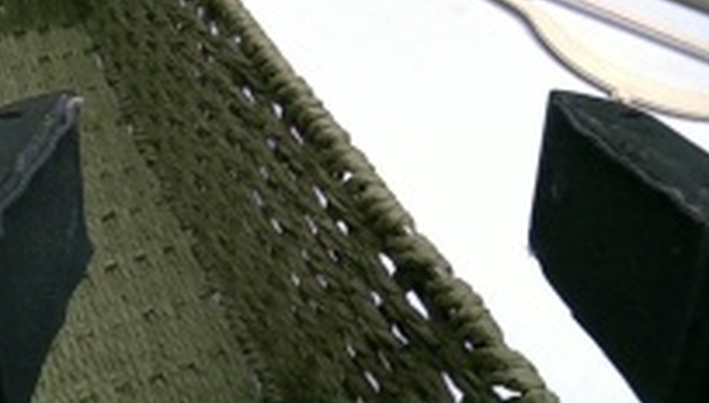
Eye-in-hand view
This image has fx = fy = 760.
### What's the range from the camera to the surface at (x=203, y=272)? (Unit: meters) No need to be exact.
0.28 m

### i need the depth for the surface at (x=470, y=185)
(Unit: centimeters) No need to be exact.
34 cm

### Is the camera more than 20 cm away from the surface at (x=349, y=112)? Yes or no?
Yes

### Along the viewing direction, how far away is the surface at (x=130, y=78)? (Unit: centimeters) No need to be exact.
31 cm

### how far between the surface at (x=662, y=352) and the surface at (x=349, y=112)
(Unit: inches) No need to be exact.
11 in

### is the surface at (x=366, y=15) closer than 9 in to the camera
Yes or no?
No

